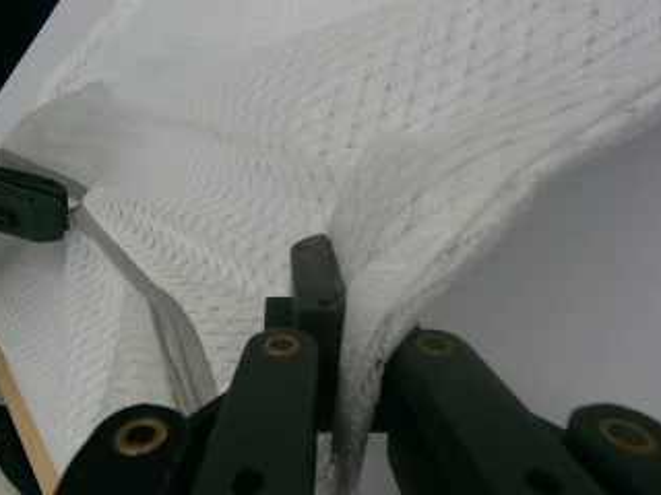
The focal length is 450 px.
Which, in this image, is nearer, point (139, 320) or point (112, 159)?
point (139, 320)

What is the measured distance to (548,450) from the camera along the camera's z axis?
0.167ft

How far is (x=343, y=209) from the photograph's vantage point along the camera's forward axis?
138 mm

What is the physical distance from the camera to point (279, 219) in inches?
6.71

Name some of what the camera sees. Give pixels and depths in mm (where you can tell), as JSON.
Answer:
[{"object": "zipper", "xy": [129, 273], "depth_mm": 197}, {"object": "mesh", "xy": [269, 155]}]

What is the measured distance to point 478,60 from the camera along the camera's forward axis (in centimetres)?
14.4

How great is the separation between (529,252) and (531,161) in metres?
0.049

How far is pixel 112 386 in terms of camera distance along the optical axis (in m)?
0.176

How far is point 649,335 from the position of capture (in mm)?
116

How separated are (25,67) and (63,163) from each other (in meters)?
0.185

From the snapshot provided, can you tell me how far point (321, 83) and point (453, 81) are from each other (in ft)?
0.187

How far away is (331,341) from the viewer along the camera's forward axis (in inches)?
3.24

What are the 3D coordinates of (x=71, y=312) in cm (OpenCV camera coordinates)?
(-13.0, 3.3, 21.4)

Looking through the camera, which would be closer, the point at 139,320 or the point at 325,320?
the point at 325,320

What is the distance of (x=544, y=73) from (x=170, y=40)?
0.236 meters

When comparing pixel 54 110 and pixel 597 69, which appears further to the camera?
pixel 54 110

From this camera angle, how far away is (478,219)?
0.292ft

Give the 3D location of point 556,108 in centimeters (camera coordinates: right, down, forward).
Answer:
(4.9, -3.1, 10.3)
